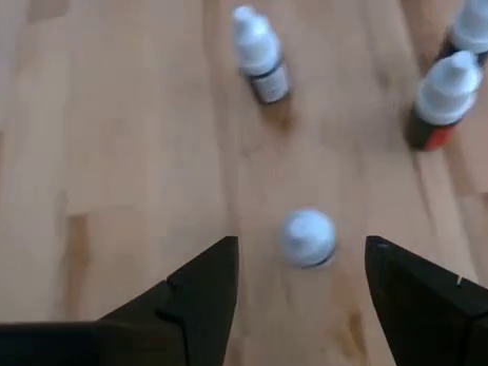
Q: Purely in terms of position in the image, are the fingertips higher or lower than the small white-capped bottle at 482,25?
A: lower
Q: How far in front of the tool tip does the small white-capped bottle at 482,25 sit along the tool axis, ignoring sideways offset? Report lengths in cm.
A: 3.0
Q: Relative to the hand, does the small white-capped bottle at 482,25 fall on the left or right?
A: right
